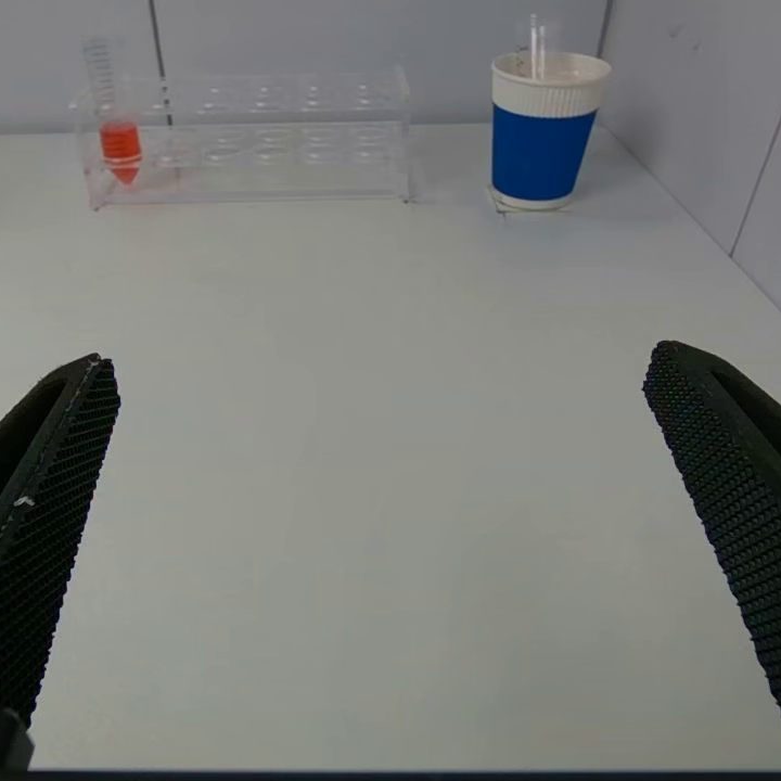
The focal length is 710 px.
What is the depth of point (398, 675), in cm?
23.1
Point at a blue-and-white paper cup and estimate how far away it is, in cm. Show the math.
Pixel: (541, 106)
Edges: (550, 209), (551, 54)
Size in the image = √((551 - 550)² + (209 - 54)²) = 155 px
Actual size ≈ 10.7 cm
Depth = focal length · actual size / size in the image = 710 · 10.7 / 155 = 49.0 cm
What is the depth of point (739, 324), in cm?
39.0
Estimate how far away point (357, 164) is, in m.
0.55
